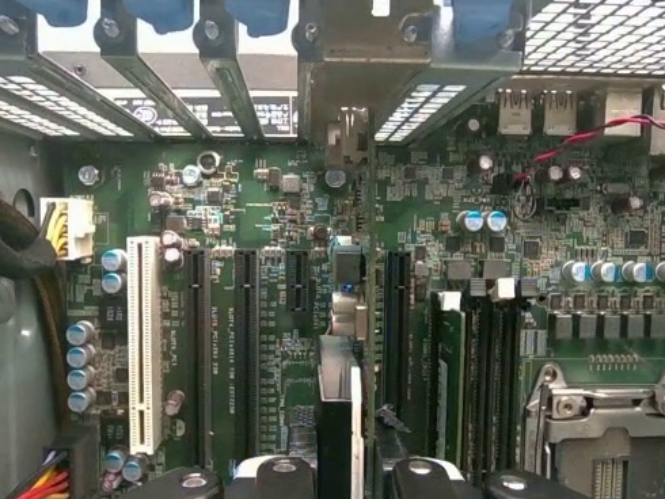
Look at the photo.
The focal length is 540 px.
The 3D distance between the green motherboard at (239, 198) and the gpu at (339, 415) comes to 12.4 centimeters.
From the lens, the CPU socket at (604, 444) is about 23.0 centimeters away.
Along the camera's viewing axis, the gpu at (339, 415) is 11.6 centimeters out.
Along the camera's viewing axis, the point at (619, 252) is 22.9 centimeters out.
